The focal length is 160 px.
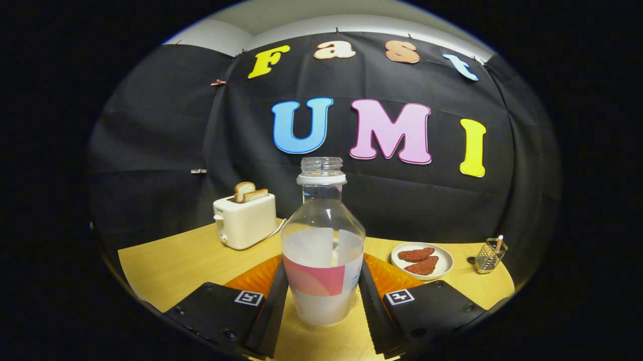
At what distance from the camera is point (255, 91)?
0.770 metres

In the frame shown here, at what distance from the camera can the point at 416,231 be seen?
61.0cm

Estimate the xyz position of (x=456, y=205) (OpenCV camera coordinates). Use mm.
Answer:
(554, 89, 535)

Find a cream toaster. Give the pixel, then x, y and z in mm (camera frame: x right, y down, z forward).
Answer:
[245,221], at (-242, 118, 442)

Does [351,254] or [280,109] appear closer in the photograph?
[351,254]

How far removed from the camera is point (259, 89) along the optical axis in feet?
2.493

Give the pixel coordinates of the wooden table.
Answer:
(171,265)

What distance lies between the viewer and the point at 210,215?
0.939 meters

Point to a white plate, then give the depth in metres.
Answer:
[446, 257], 0.350 metres

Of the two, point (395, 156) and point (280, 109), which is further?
point (280, 109)

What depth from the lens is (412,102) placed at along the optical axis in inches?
21.11

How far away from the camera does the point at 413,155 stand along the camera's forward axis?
1.887 ft

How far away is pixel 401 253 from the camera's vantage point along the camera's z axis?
42.2 cm

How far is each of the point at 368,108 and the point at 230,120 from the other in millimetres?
845

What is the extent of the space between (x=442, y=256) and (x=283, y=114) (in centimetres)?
94.5

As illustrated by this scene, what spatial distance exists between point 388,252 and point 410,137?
50.0 cm

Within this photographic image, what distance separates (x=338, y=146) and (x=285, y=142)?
263 mm

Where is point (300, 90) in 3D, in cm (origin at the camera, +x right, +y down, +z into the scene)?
(-12.7, -55.4, 68.2)

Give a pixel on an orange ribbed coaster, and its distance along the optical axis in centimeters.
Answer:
(251, 276), 9.4 centimeters

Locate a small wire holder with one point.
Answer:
[490,255]

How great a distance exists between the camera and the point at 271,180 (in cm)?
79.8

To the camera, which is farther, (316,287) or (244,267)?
(244,267)
